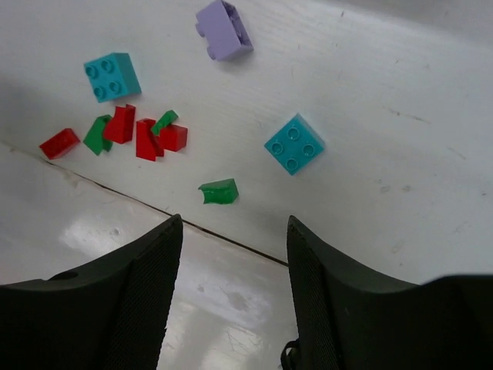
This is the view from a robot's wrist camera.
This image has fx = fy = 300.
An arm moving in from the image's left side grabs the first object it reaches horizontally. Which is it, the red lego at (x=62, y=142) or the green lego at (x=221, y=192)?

the red lego

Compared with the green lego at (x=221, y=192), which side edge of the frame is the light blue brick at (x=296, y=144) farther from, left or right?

left

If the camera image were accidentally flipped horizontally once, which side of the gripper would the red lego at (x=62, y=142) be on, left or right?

right

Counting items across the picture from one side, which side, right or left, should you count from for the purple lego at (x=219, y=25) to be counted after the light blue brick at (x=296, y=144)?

right

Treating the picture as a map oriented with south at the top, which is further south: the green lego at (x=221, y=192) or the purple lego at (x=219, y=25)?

the purple lego

